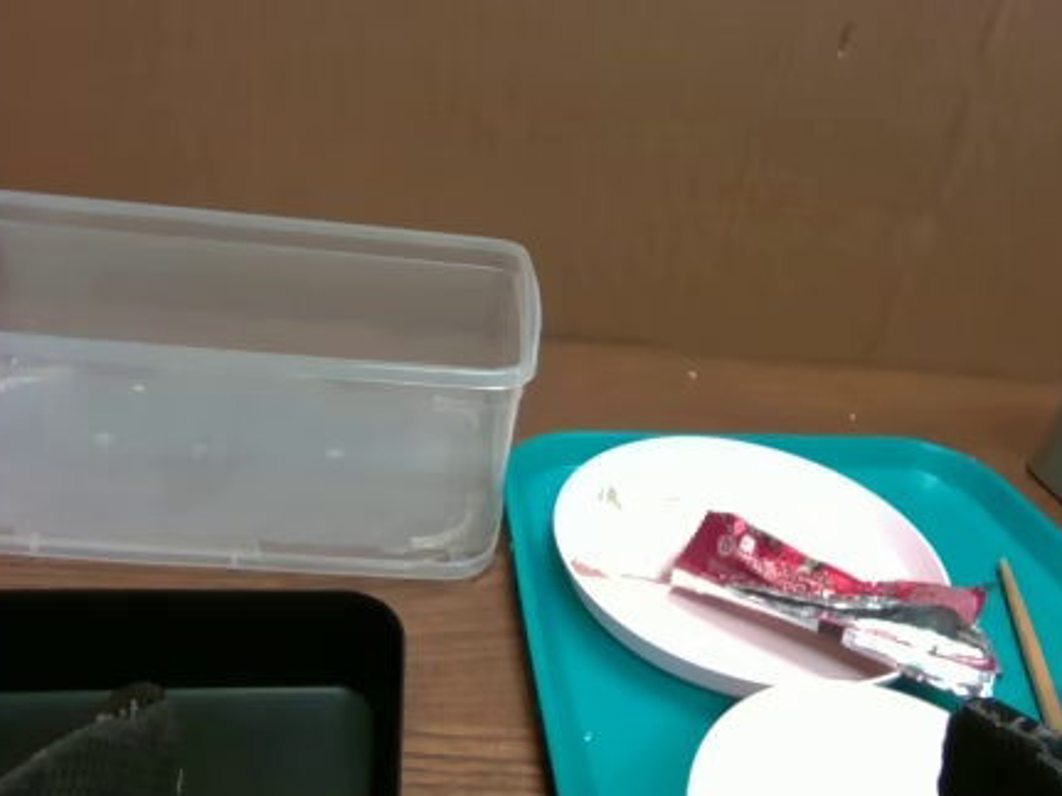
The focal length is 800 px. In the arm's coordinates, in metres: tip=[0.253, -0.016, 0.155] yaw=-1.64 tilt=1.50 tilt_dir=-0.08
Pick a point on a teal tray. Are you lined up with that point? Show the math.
Teal tray: pixel (629, 718)
Spot straight below the gripper: below the picture
Error right in the picture ~ 0.048 m
Error up in the picture ~ 0.147 m
Picture right, in the arm's axes = (cos(yaw), sin(yaw)) = (cos(-1.64), sin(-1.64)) = (-0.069, -0.998)
Picture up, in the arm's axes = (-sin(yaw), cos(yaw)) = (0.998, -0.069)
Move = error right * picture right + error up * picture up = 0.048 * (-0.069, -0.998) + 0.147 * (0.998, -0.069) = (0.143, -0.058) m
New position = tip + move = (0.253, -0.016) + (0.143, -0.058) = (0.396, -0.074) m
Length of the move = sqrt(0.143**2 + (-0.058)**2) = 0.154 m
Lined up (within 0.02 m)? 0.154 >= 0.02, so no
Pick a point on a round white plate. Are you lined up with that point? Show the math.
Round white plate: pixel (636, 501)
Spot straight below the gripper: below the picture
Error right in the picture ~ 0.059 m
Error up in the picture ~ 0.280 m
Picture right, in the arm's axes = (cos(yaw), sin(yaw)) = (cos(-1.64), sin(-1.64)) = (-0.069, -0.998)
Picture up, in the arm's axes = (-sin(yaw), cos(yaw)) = (0.998, -0.069)
Move = error right * picture right + error up * picture up = 0.059 * (-0.069, -0.998) + 0.280 * (0.998, -0.069) = (0.275, -0.078) m
New position = tip + move = (0.253, -0.016) + (0.275, -0.078) = (0.528, -0.094) m
Length of the move = sqrt(0.275**2 + (-0.078)**2) = 0.286 m
Lined up (within 0.02 m)? 0.286 >= 0.02, so no
